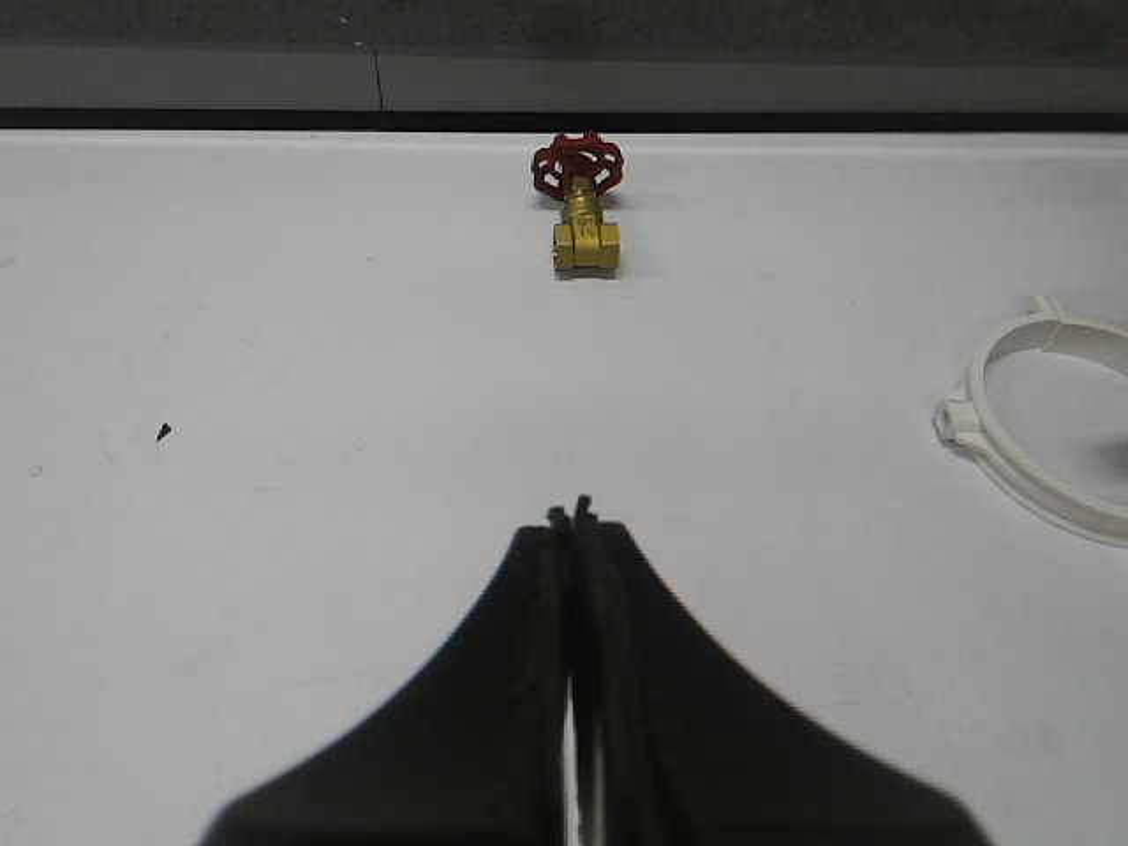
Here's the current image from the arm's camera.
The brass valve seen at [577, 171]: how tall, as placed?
It stands 4.2 cm high.

